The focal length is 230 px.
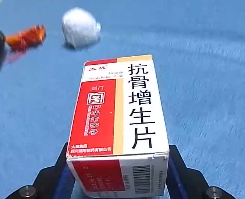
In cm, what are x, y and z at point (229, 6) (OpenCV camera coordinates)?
(17.5, -14.9, 31.5)

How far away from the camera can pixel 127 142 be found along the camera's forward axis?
10.1 cm

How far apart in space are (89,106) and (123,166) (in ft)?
0.124

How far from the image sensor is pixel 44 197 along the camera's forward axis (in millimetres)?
76

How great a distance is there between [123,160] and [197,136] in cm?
11.1

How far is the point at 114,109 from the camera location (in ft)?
0.380

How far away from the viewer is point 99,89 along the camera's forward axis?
0.127 metres

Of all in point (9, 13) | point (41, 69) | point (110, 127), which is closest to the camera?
point (110, 127)

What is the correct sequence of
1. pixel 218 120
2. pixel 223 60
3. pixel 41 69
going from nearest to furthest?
1. pixel 218 120
2. pixel 223 60
3. pixel 41 69

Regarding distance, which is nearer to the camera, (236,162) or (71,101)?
(236,162)

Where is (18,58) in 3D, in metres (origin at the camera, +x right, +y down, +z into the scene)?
(-0.172, -0.067, 0.344)

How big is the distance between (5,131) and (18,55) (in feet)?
0.537

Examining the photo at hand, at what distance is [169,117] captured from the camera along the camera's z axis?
8.16 inches

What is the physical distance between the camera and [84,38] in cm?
29.8

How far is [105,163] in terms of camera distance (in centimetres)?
9.8

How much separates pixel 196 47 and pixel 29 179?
0.237 m

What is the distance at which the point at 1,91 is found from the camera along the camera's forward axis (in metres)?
0.295

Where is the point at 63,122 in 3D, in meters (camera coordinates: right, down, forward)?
(-0.062, 0.024, 0.231)

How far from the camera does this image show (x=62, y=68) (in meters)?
0.295

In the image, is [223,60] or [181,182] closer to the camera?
[181,182]

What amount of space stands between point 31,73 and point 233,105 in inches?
10.29

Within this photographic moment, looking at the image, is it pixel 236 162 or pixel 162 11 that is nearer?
pixel 236 162

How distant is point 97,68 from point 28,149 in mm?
131
